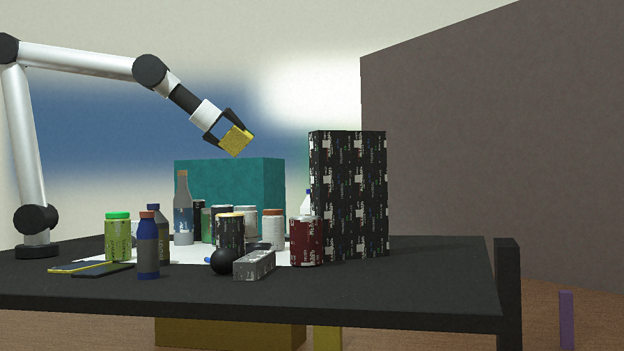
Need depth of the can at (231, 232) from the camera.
Estimated at 1.20 m.
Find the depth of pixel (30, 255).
Maybe 1.45 m.
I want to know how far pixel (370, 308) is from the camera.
The camera is 0.83 m from pixel (370, 308).
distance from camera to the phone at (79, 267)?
It's 1.25 m away.
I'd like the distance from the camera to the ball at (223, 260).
About 1.12 m from the camera.
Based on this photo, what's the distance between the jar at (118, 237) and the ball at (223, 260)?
About 0.38 m.
